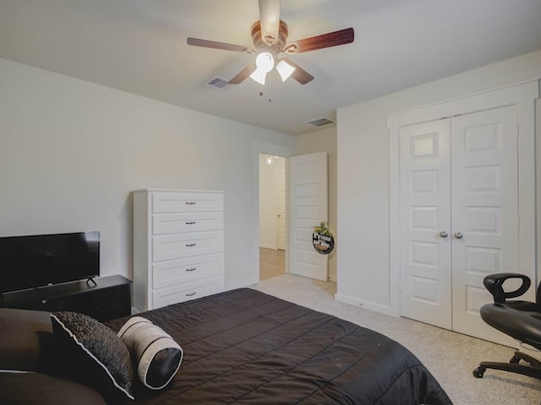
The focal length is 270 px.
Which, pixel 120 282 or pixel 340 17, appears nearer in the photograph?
pixel 340 17

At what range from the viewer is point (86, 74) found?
2575 mm

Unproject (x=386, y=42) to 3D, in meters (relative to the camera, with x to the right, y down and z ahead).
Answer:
(0.91, -1.27, 2.13)

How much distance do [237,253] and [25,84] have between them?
309cm

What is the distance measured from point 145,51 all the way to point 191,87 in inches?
27.9

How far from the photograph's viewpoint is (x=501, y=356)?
7.51 feet

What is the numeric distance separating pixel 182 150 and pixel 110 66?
1.28 meters

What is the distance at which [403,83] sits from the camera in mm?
2877

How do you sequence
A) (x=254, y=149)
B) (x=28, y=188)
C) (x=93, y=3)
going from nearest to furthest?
(x=93, y=3) < (x=28, y=188) < (x=254, y=149)

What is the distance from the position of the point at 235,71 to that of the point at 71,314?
2.32 metres

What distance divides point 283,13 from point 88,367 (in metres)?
2.18

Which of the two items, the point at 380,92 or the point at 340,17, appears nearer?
the point at 340,17

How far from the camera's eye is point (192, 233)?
10.1 feet

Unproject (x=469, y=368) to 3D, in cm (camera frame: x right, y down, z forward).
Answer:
(155, 130, 213)

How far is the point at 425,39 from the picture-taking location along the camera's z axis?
212 centimetres

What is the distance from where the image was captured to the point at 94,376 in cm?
92

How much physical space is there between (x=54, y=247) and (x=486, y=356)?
153 inches

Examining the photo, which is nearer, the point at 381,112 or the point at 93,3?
the point at 93,3

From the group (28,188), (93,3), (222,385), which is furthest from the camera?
(28,188)

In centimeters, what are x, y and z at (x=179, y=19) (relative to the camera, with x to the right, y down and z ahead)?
(-64, -128, 184)

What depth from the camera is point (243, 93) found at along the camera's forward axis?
3.07 metres

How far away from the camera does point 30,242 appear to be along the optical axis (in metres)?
2.22

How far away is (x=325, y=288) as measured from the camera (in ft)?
13.3
